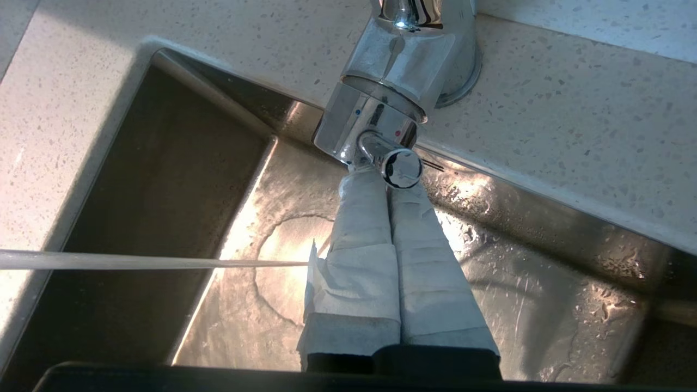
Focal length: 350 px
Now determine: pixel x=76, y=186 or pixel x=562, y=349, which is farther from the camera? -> Pixel x=562, y=349.
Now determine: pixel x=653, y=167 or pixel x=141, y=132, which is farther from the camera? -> Pixel x=141, y=132.
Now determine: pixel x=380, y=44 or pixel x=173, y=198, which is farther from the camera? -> Pixel x=173, y=198.
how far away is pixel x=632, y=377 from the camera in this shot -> Approximately 32.9 cm.
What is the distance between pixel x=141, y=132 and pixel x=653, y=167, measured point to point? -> Approximately 39.6 cm.
